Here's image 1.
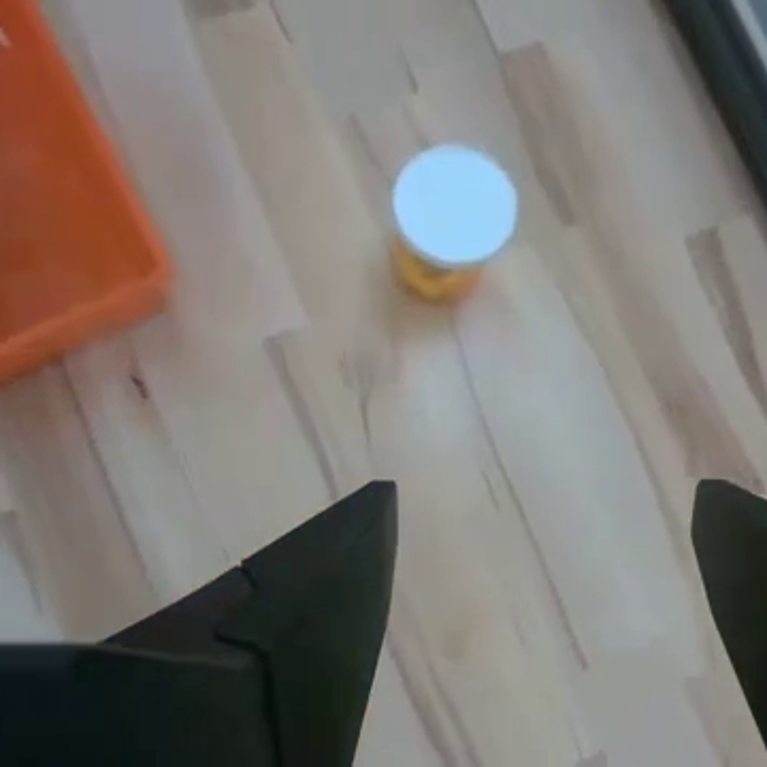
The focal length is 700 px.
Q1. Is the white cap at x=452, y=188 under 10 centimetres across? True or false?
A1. True

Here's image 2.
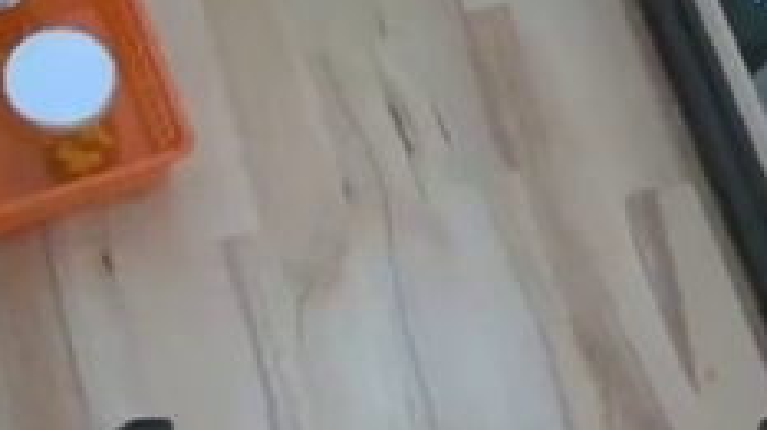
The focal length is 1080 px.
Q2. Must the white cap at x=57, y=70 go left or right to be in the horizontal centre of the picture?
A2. right

